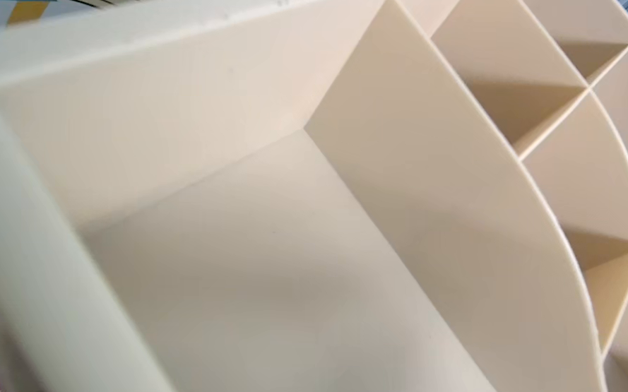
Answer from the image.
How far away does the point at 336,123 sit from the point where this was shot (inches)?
approximately 5.6 in
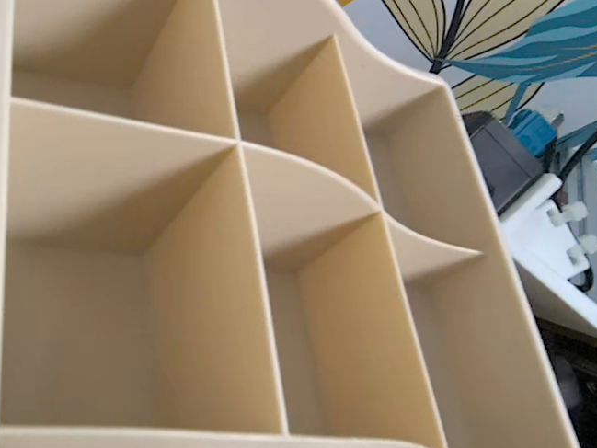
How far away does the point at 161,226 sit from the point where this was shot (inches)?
approximately 6.8 in
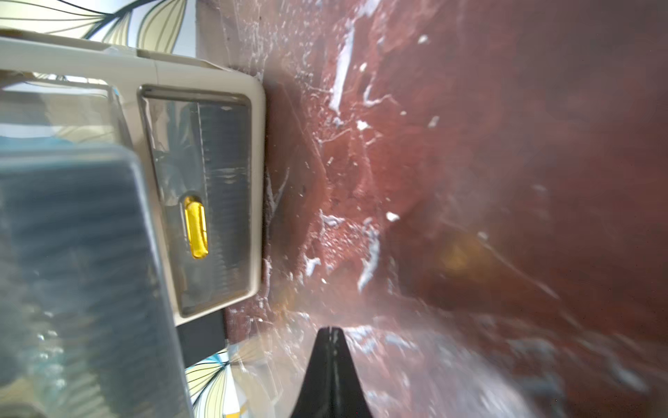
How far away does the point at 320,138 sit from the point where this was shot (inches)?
approximately 5.3 in
